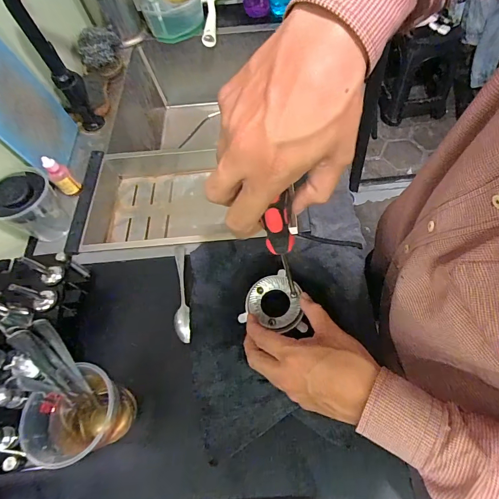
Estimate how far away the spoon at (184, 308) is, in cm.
49.7
